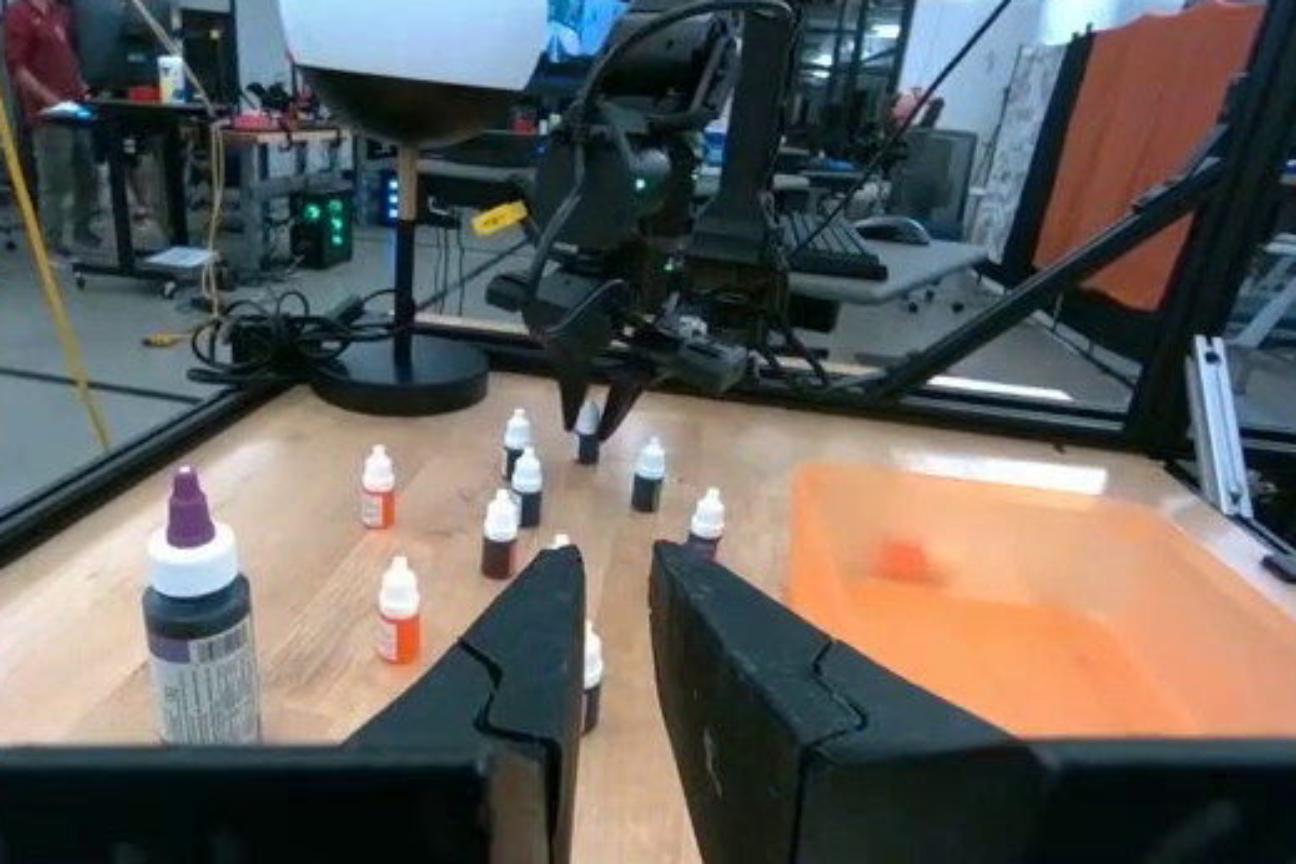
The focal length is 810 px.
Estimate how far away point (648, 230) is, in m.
0.491
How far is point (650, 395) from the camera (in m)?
0.739
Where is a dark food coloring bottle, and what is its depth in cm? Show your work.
Pixel: (503, 510)
Opposite edges: (496, 578), (505, 491)
Span in the image = √((505 − 496)² + (578 − 491)²) = 87 px
Real span ≈ 4.8 cm
Depth = focal length × real span / span in the image = 810 × 4.8 / 87 = 44.7 cm
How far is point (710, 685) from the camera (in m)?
0.079
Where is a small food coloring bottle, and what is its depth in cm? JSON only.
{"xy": [380, 465], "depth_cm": 46.9}
